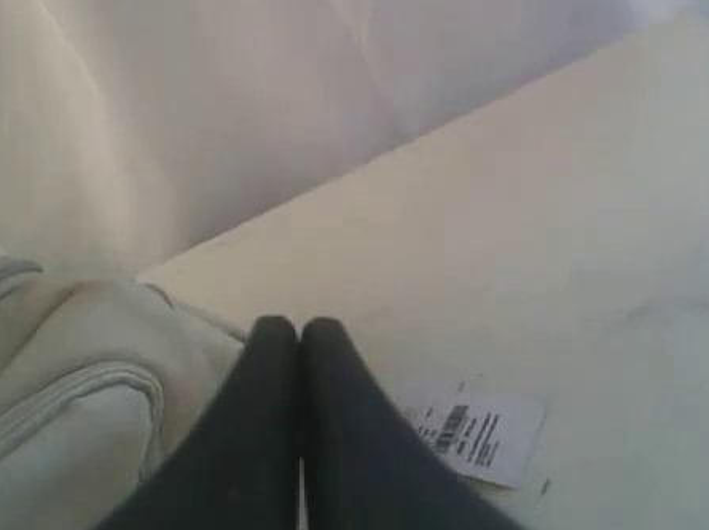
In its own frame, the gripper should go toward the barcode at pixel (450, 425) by 8cm right and 19cm down.
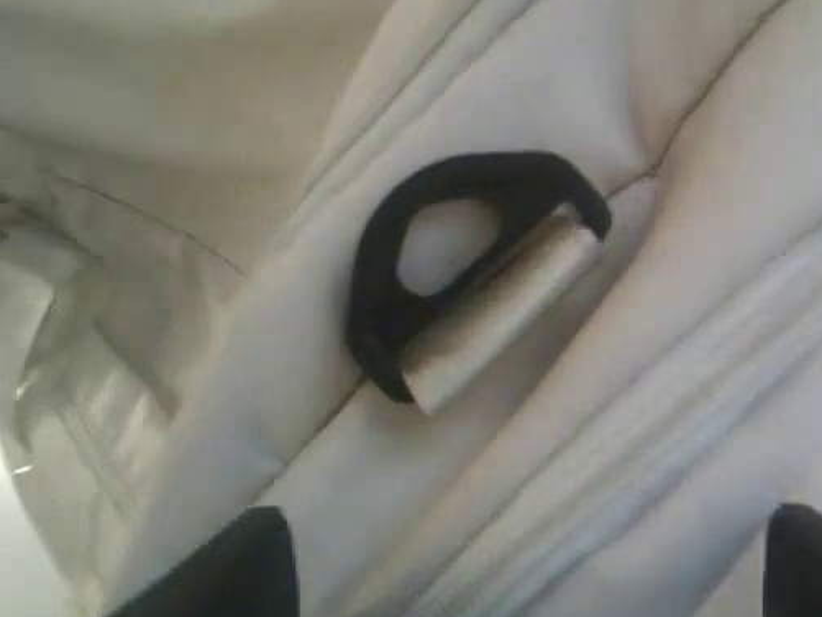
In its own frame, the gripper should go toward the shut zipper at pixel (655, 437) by 2cm right and 2cm up.
